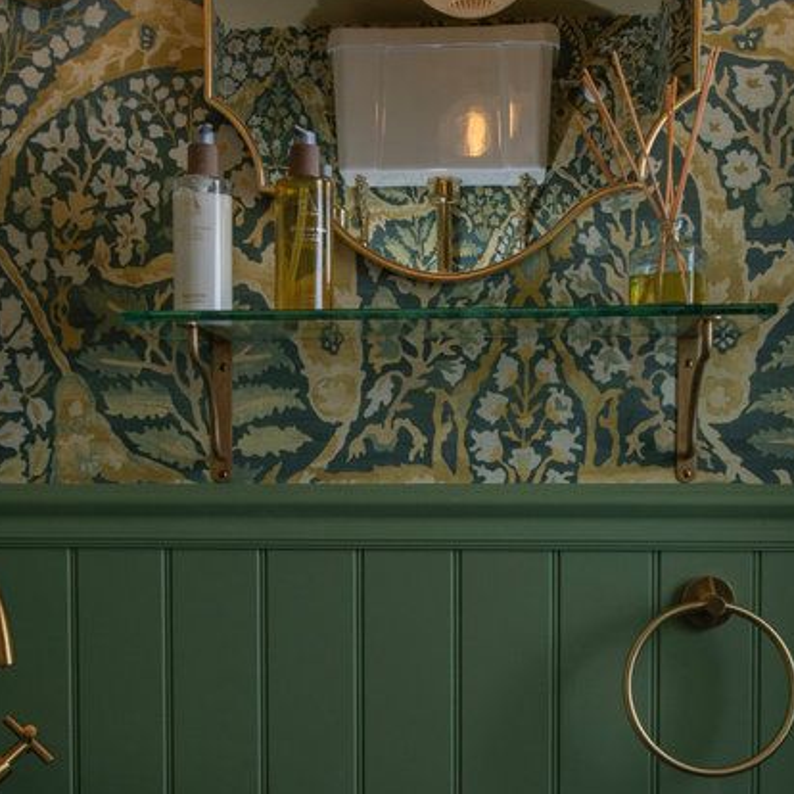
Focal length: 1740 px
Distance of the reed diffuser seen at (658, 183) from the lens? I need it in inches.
~71.2 inches
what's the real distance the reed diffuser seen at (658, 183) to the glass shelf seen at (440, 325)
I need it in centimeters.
~27.0 centimeters
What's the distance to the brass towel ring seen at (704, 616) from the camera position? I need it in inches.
~70.7 inches
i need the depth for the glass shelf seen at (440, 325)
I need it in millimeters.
~1821 millimeters
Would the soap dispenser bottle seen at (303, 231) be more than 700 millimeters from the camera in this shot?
yes
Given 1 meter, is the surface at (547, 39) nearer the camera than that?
no
